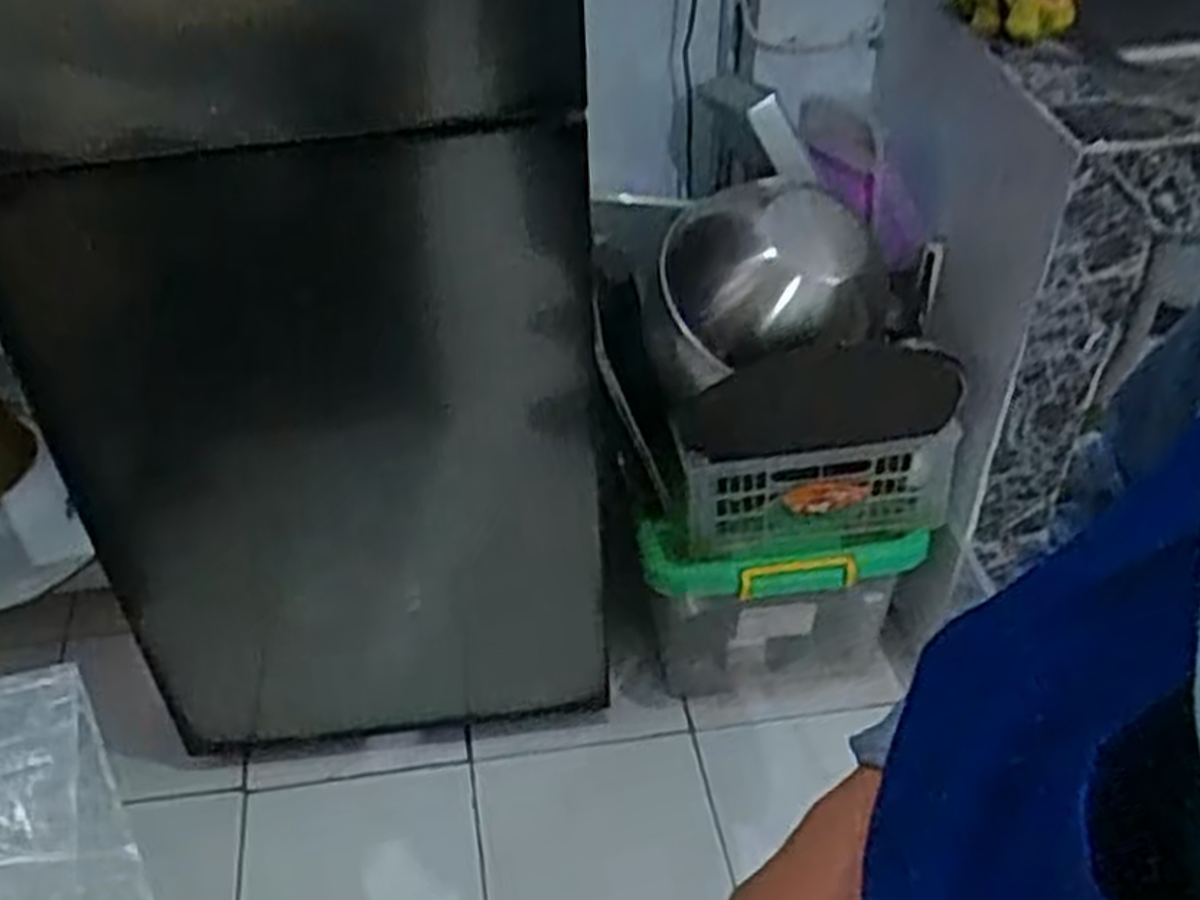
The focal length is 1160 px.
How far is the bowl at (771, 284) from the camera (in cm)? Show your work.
Opposite edges: (663, 297), (872, 240)
Physical span ≈ 24.2 cm
Span in pixels = sqrt((872 - 663)^2 + (297 - 240)^2) = 217 px
Depth = focal length * physical span / span in pixels = 1160 * 24.2 / 217 = 129.4 cm
